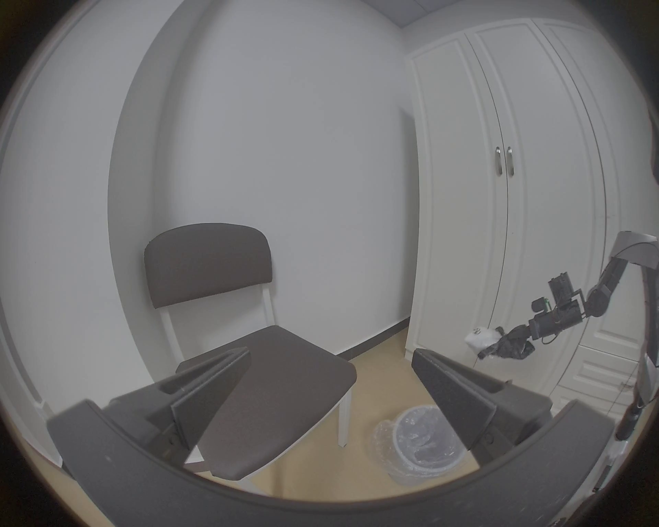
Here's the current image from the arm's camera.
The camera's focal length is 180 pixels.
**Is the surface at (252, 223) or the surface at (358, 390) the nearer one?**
The surface at (252, 223)

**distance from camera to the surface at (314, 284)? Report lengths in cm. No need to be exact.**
78cm

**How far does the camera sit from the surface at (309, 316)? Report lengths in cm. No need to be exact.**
79cm

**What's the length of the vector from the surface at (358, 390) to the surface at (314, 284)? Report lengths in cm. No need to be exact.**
59cm

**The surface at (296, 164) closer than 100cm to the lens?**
Yes

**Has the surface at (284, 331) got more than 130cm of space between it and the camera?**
No

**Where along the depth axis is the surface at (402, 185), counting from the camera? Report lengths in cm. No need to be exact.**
101cm

